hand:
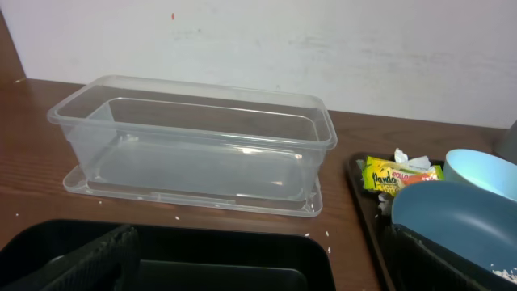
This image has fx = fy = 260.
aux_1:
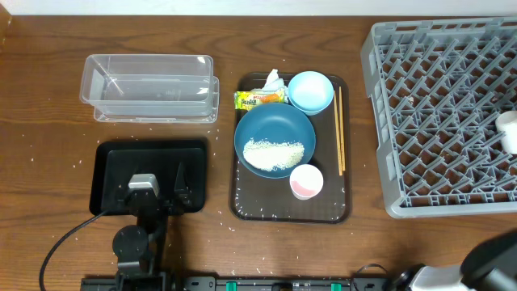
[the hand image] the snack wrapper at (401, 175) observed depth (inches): 14
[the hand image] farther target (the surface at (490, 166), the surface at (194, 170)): surface at (490, 166)
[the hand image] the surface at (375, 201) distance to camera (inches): 14
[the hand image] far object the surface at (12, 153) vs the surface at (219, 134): surface at (12, 153)
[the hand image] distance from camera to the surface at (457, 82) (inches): 23
